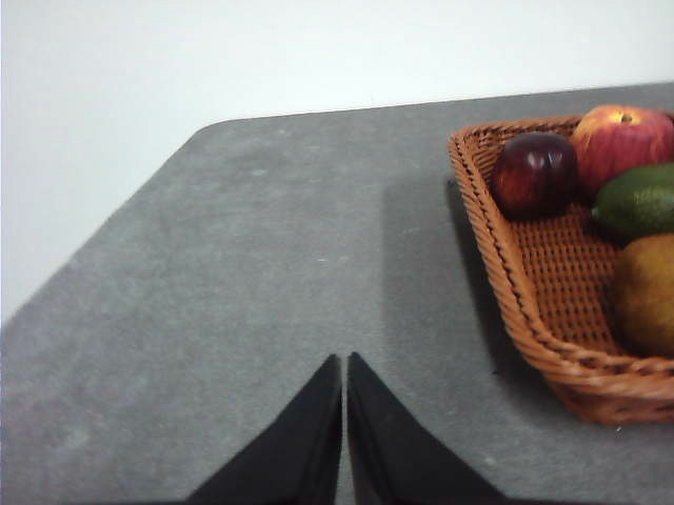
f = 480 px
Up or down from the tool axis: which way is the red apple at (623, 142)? up
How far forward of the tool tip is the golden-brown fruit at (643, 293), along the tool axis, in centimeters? 11.1 cm
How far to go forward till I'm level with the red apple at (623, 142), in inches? 9.4 in
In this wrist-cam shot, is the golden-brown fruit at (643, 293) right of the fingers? yep
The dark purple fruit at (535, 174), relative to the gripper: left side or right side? right
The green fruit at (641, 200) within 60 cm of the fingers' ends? yep
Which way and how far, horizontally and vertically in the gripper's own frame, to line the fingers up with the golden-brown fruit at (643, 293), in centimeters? 14.7 cm to the right and 3.1 cm down
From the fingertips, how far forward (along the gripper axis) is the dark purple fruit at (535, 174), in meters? 0.236 m
